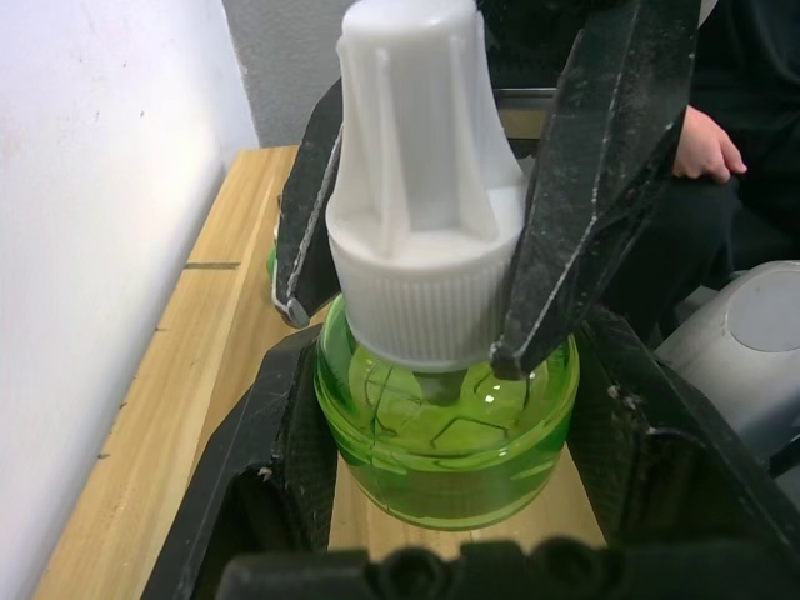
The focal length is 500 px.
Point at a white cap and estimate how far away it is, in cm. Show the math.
Location: (426, 206)
Opposite edges: (335, 185), (524, 185)
Size in the image = 524 - 335 = 189 px
Physical size ≈ 2.3 cm
Distance from the camera = focal length × physical size / size in the image = 500 × 2.3 / 189 = 6.1 cm
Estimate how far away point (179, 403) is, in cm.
28.3
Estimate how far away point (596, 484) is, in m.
0.072
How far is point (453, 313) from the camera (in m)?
0.058
